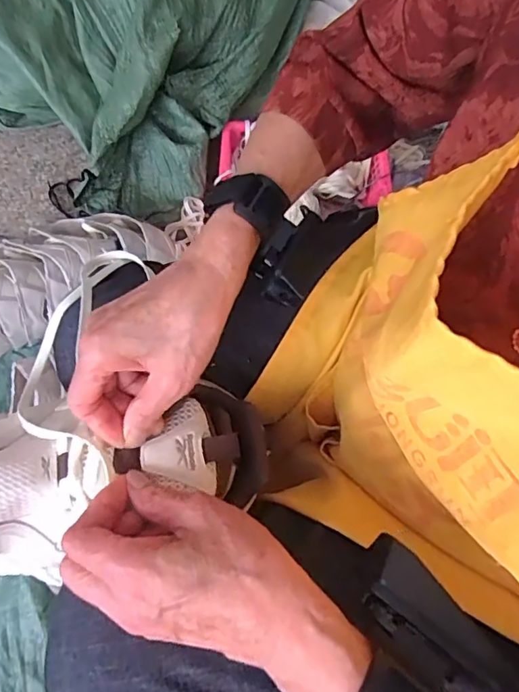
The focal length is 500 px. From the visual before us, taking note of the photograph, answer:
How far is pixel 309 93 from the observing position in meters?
0.322

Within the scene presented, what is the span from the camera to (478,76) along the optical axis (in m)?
0.262

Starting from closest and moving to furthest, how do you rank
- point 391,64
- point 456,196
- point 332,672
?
1. point 332,672
2. point 456,196
3. point 391,64

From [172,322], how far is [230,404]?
0.385ft

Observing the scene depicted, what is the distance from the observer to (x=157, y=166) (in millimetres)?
845

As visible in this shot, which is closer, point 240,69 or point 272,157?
point 272,157

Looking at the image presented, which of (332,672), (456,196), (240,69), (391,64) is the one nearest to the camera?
(332,672)

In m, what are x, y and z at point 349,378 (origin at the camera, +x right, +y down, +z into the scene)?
(0.062, 0.018, 0.380)

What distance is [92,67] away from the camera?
76.7 centimetres

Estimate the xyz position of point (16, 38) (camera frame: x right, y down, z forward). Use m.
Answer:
(-0.402, -0.509, 0.696)

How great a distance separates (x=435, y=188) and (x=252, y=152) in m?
0.118

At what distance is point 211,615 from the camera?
0.260 meters

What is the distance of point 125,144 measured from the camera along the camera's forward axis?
798 millimetres

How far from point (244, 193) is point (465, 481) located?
20.1cm

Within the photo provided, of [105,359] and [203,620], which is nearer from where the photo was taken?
[203,620]

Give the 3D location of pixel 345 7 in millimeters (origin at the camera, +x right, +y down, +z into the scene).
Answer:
(166, -646, 857)

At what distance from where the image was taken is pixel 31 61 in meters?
0.713

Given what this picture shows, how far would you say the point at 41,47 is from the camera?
733 millimetres

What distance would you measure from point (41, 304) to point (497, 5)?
2.112ft

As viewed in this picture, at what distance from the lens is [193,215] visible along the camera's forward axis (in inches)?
32.72

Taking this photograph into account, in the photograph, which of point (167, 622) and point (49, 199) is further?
point (49, 199)

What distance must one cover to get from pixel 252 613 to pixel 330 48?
1.120 feet

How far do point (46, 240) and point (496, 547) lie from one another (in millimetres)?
709
